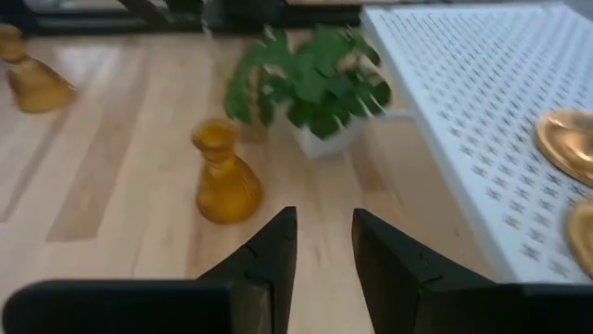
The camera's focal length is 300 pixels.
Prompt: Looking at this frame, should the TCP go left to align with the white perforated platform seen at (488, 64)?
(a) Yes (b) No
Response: b

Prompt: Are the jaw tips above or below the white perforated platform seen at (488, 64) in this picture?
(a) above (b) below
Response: b

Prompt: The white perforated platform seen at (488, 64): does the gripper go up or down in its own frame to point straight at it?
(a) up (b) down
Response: a

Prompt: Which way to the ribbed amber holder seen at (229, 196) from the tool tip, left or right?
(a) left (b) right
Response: a

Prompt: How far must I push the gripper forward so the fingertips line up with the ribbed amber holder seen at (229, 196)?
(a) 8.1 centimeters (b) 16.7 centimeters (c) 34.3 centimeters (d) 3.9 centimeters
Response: b

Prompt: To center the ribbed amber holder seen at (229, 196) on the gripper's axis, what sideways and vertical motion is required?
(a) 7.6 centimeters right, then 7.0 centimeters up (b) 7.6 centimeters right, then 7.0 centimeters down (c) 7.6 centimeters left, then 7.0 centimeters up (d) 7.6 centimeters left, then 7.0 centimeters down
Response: d

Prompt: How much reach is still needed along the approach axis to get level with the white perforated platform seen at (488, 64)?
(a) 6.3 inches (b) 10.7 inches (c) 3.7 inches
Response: a

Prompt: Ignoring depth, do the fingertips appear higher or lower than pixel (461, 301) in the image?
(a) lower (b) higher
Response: b

